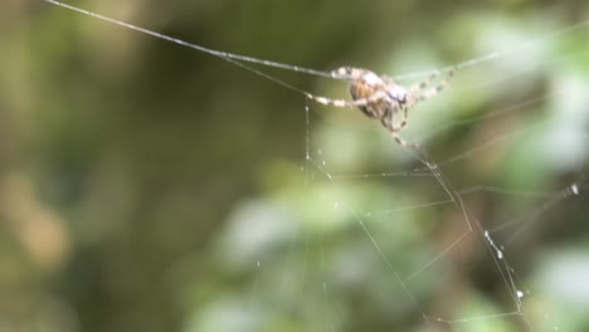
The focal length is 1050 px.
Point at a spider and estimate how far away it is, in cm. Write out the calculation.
Position in the image: (383, 97)
Edge pixels: (306, 93), (441, 91)
Span in the image = √((441 - 306)² + (93 - 91)²) = 135 px
Real span ≈ 2.4 cm
Distance = focal length × real span / span in the image = 1050 × 2.4 / 135 = 18.7 cm
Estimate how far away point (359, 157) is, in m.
0.19
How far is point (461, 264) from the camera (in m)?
0.17
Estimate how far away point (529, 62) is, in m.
0.17
